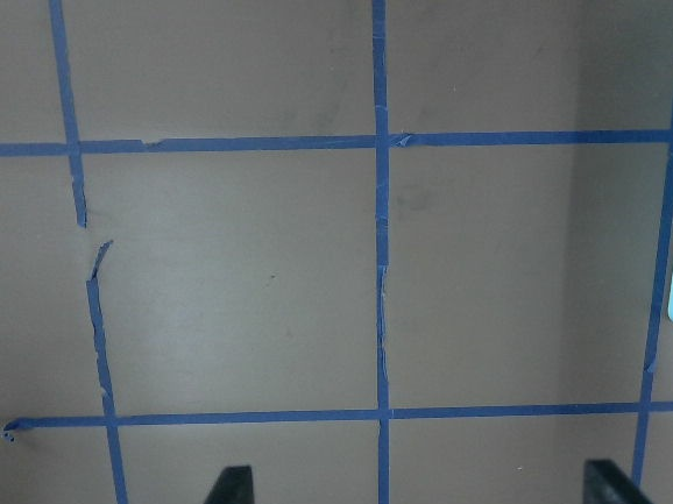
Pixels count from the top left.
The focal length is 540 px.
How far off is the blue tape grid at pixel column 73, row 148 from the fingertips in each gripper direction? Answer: 0.253 m to the left / 0.131 m up / 0.286 m forward
